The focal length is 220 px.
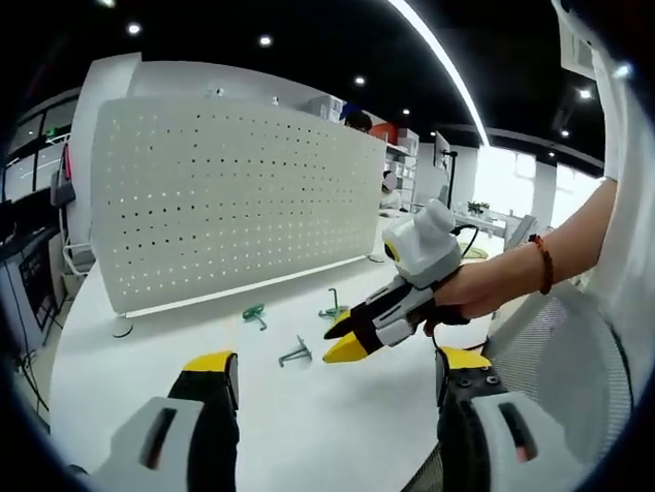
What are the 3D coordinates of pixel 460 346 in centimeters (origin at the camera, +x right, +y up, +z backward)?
(22.5, -17.0, -29.2)

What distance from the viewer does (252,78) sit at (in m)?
2.181

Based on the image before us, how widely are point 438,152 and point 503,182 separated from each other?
396.9 centimetres

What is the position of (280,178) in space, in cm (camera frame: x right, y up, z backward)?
(-9.4, 13.4, -41.4)

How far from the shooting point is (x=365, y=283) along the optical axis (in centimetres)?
51.1

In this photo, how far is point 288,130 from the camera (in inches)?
15.36

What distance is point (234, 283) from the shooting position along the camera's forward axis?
0.406m

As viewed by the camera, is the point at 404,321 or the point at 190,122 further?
the point at 190,122

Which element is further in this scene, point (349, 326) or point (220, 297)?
point (220, 297)

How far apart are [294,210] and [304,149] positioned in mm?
133

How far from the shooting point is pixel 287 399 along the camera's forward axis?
7.90 inches

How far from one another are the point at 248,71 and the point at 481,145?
17.660 ft

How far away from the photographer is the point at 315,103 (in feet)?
8.721

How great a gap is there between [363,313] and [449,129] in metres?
5.700

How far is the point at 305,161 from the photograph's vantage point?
0.440m

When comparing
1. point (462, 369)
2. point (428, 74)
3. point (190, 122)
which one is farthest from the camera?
point (428, 74)

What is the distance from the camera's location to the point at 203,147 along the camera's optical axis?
0.958ft

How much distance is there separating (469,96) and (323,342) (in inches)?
140.02

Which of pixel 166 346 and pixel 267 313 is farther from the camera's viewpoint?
pixel 267 313

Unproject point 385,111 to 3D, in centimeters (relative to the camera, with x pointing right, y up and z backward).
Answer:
(122.1, 288.8, -390.7)

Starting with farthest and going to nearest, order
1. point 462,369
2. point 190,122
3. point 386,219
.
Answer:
1. point 386,219
2. point 190,122
3. point 462,369

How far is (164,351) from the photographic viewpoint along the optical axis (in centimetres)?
22.1

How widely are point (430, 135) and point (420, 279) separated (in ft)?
18.731
